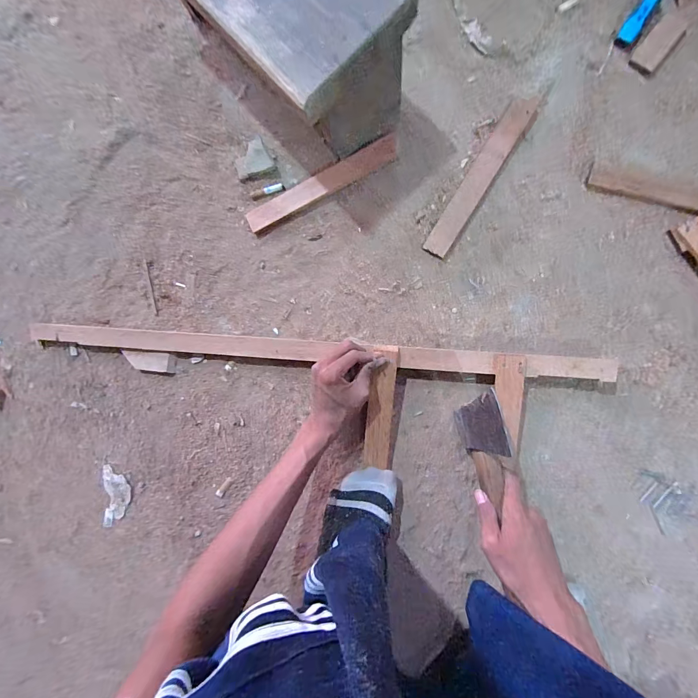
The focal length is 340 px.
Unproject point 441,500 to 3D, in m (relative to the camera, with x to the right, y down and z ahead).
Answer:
(0.134, 0.221, 0.502)

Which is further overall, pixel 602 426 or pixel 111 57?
pixel 111 57

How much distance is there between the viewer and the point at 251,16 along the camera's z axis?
1.289 ft

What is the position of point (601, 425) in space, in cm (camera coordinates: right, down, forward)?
(35.3, 10.7, 48.2)

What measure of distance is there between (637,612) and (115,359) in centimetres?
85.4

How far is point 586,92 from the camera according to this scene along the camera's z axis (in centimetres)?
49.2

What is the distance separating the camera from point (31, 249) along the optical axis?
0.598 m

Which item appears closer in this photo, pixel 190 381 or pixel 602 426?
pixel 602 426

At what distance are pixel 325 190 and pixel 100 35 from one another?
0.488m

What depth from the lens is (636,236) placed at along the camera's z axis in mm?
477

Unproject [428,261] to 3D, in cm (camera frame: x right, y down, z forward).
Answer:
(11.8, -13.0, 51.0)

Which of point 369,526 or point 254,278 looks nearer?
point 369,526

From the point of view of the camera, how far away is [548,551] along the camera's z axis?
394 millimetres

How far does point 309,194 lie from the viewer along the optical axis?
534 mm

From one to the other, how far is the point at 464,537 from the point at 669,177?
23.02 inches

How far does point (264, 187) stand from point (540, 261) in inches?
17.01

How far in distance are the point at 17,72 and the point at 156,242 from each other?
393mm

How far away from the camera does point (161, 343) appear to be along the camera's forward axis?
21.84 inches

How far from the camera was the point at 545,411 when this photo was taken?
492 millimetres

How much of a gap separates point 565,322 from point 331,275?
0.347 metres

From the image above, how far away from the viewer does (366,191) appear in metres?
0.520
